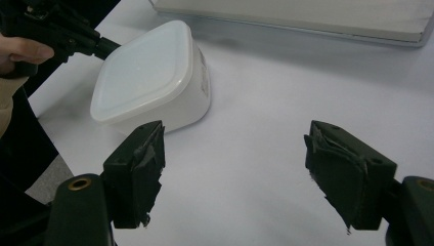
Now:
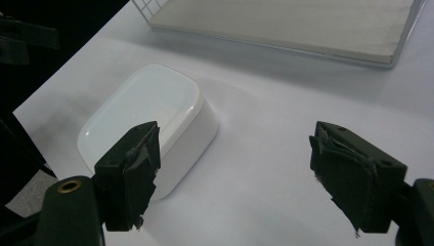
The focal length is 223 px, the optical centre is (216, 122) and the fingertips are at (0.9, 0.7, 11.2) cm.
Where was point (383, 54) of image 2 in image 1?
[411, 32]
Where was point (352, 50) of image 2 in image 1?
[375, 28]
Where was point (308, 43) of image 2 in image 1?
[325, 22]
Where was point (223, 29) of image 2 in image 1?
[232, 10]
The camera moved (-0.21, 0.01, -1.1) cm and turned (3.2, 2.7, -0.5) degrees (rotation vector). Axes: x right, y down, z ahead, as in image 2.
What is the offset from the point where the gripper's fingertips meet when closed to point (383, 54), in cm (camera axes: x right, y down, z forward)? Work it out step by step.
In image 1: (411, 32)
Lens distortion: small
With the camera's turn undone = (411, 32) rotated by (-3.2, -2.7, 0.5) degrees = (390, 51)
Disparity in x = 390 - 383 = 7 px, too small to triangulate
Estimated depth ≈ 20.7 cm
Right of the camera = (x - centre x) × depth / focal length = (383 - 216) × 20.7 / 223 = 15.5 cm
Down from the camera = (y - centre y) × depth / focal length = (54 - 122) × 20.7 / 223 = -6.3 cm
Offset = (right, down, depth) - fingertips = (15.5, -6.3, 20.7) - (0.9, 0.7, 11.2) = (14.6, -7.0, 9.5) cm
Would the fingertips close on that exact spot? no
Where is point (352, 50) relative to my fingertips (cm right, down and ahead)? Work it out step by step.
In image 1: (375, 28)
Lens distortion: small
With the camera's turn undone = (375, 28) rotated by (-3.2, -2.7, 0.5) degrees = (357, 46)
Disparity in x = 357 - 352 = 5 px, too small to triangulate
Estimated depth ≈ 22.2 cm
Right of the camera ≈ 13.7 cm
Down from the camera ≈ -7.2 cm
Offset = (right, down, depth) - fingertips = (13.7, -7.2, 22.2) - (0.9, 0.7, 11.2) = (12.8, -7.9, 11.0) cm
Would the fingertips close on that exact spot? no
